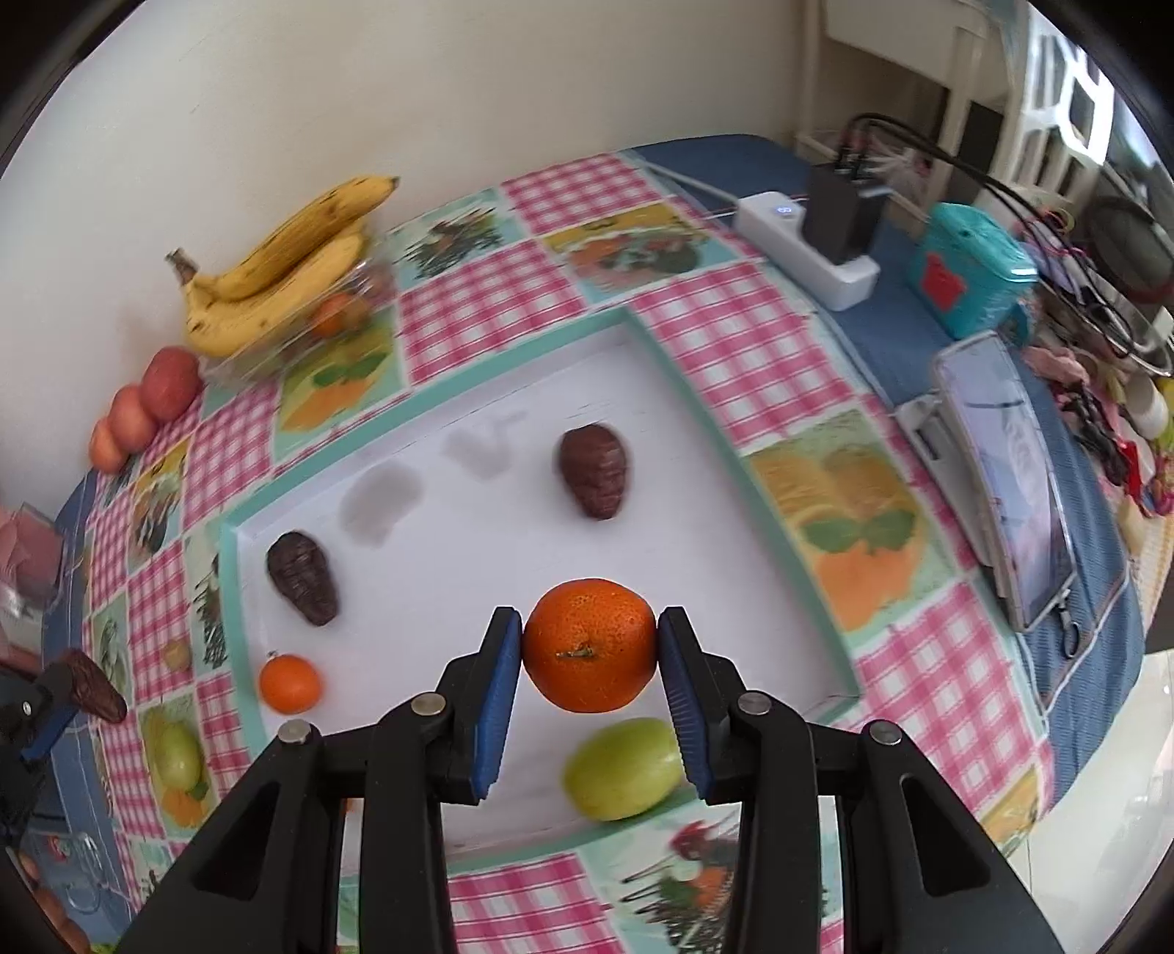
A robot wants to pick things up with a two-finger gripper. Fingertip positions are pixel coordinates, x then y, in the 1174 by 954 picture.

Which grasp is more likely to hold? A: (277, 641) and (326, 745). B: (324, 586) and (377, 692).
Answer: A

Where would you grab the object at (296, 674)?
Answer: [[302, 638], [305, 735]]

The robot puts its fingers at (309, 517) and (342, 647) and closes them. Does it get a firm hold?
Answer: Yes

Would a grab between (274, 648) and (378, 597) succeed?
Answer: No

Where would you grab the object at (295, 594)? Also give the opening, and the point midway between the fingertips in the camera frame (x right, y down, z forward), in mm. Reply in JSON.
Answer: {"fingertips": [[282, 605], [348, 561]], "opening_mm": 56, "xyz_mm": [-154, 45, 219]}

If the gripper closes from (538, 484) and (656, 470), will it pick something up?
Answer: Yes

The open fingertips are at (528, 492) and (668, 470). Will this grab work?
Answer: Yes

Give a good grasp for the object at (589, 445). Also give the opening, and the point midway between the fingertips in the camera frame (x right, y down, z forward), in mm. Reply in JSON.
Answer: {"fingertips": [[543, 488], [652, 478]], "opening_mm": 54, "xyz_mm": [6, -10, 219]}

